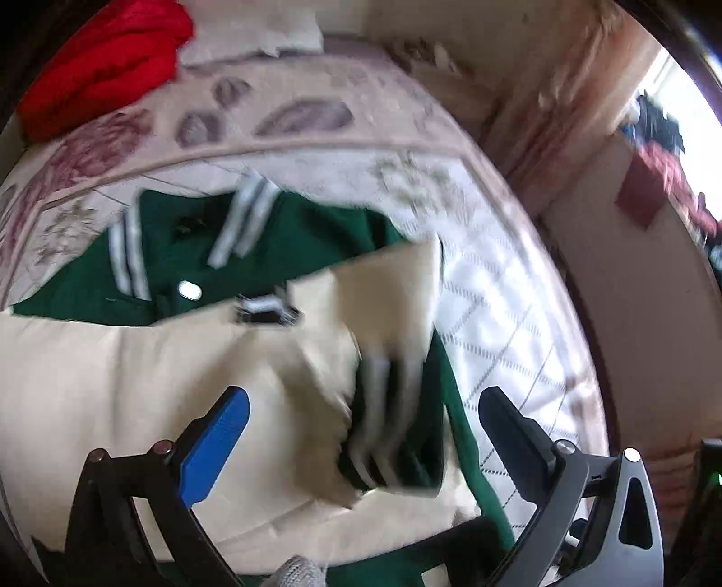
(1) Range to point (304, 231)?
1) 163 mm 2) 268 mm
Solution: 2
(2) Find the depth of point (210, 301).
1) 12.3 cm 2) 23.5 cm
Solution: 2
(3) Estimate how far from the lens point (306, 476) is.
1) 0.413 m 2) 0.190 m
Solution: 2
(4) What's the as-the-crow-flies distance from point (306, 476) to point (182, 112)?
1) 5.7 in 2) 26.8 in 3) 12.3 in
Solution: 2
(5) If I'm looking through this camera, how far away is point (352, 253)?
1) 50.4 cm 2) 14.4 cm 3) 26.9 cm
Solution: 3
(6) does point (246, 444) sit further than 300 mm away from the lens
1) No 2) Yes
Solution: 1
